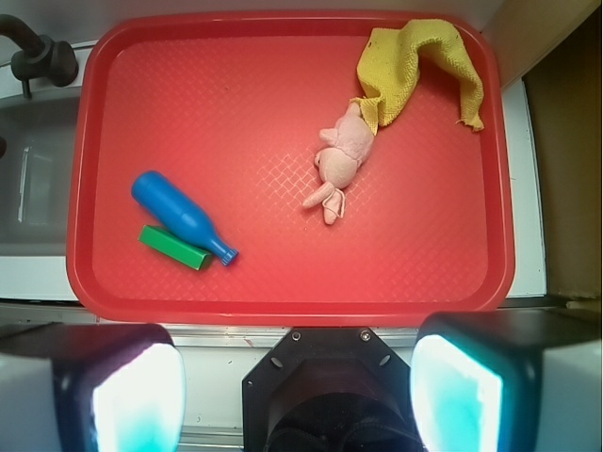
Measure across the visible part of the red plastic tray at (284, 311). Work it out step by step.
Physical size ≈ 45.0 cm
Edge pixels: (73, 169), (507, 169)
Apparent size = 507 − 73 = 434 px
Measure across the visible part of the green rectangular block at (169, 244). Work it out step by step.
Physical size ≈ 6.9 cm
Edge pixels: (142, 230), (203, 262)
Apparent size = √((203 − 142)² + (262 − 230)²) = 69 px
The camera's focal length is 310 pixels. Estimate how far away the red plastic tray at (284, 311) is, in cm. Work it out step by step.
Depth = focal length × physical size / apparent size = 310 × 45.0 / 434 = 32.1 cm
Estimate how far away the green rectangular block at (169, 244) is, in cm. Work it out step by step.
Depth = focal length × physical size / apparent size = 310 × 6.9 / 69 = 31.0 cm
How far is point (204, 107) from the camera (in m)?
0.332
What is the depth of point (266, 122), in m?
0.329
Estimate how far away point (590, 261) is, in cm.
25.8
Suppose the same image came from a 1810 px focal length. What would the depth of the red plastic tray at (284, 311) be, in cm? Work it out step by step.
Depth = focal length × physical size / apparent size = 1810 × 45.0 / 434 = 187.7 cm
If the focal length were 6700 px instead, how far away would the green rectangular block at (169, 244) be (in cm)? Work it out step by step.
Depth = focal length × physical size / apparent size = 6700 × 6.9 / 69 = 670.0 cm
